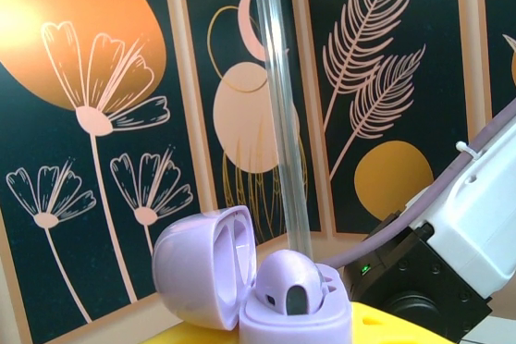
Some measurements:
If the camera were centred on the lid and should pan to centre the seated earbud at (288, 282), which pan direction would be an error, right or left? left
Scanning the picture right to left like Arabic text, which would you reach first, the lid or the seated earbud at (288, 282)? the seated earbud
